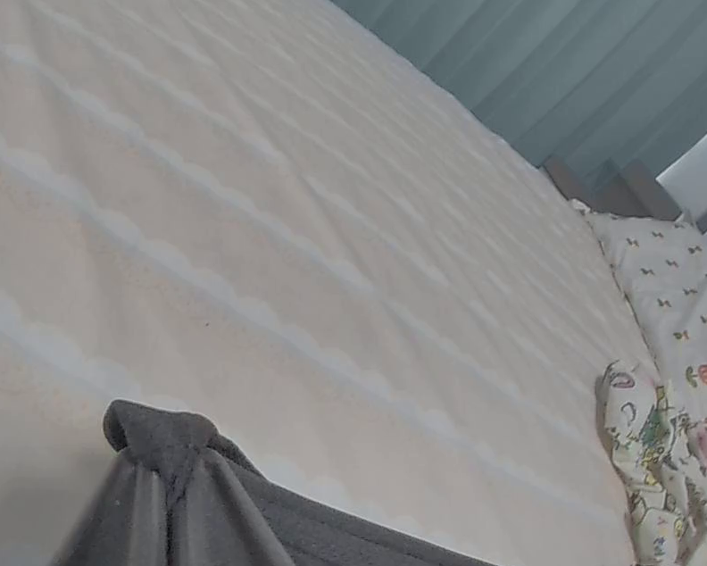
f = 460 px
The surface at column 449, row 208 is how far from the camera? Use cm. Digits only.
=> 57
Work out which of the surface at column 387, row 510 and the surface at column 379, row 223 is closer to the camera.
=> surface at column 387, row 510
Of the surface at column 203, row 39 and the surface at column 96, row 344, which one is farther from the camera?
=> surface at column 203, row 39
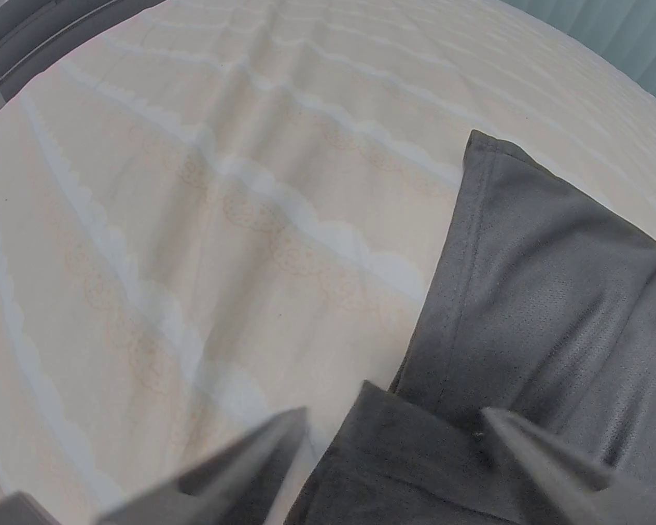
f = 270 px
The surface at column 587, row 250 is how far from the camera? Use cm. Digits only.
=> 11
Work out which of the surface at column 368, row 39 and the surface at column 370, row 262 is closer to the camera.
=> surface at column 370, row 262
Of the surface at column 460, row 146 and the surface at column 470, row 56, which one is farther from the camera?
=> surface at column 470, row 56
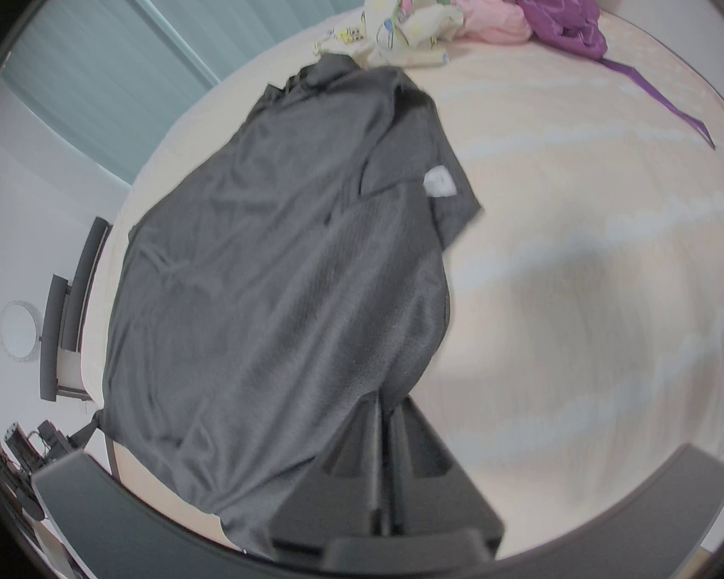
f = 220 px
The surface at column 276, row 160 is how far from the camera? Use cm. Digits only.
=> 18
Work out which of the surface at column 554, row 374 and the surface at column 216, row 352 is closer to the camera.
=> surface at column 554, row 374
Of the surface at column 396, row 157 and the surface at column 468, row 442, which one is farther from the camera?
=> surface at column 396, row 157
